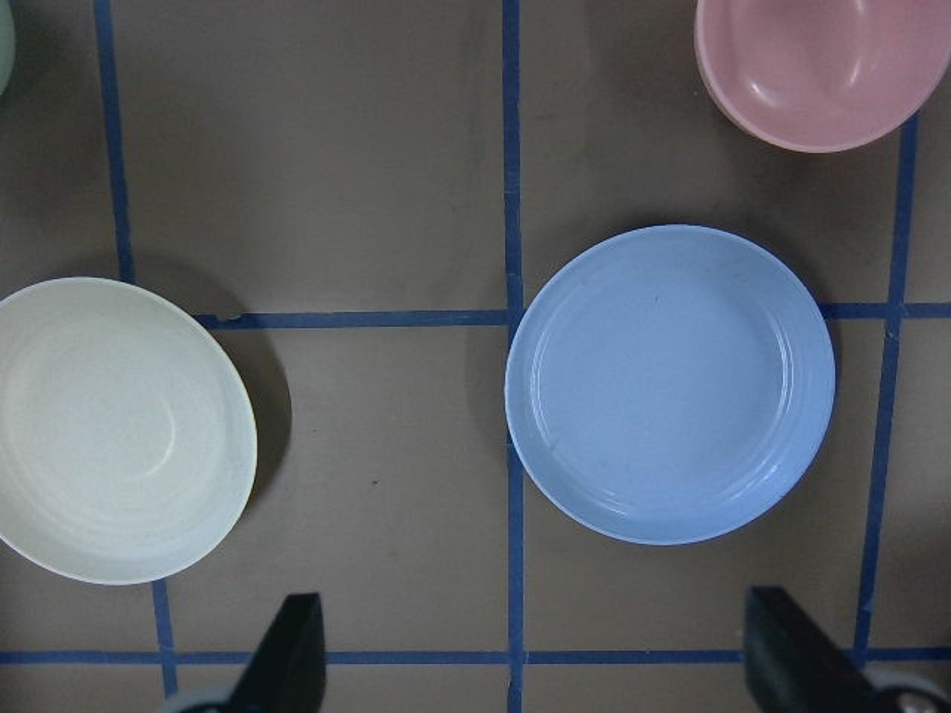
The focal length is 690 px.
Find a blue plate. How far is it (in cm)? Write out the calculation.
Pixel: (669, 383)
Edges: (552, 503), (787, 267)
Span in the image = √((787 − 552)² + (503 − 267)²) = 333 px
True span ≈ 20.3 cm
Depth = focal length × true span / span in the image = 690 × 20.3 / 333 = 42.1 cm
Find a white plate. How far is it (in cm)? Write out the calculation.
Pixel: (112, 431)
Edges: (129, 284), (129, 584)
Span in the image = 584 − 284 = 300 px
True span ≈ 20.0 cm
Depth = focal length × true span / span in the image = 690 × 20.0 / 300 = 46.0 cm
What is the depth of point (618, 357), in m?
0.442
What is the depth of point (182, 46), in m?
0.416
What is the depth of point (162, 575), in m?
0.452
